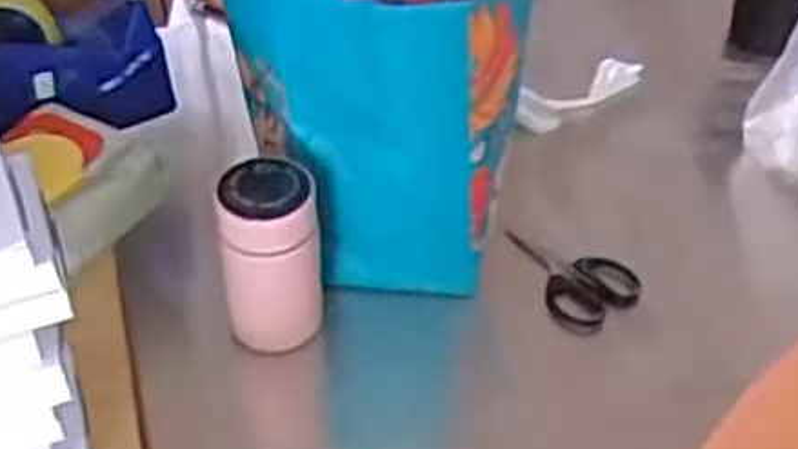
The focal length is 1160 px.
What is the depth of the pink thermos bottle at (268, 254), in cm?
76.1
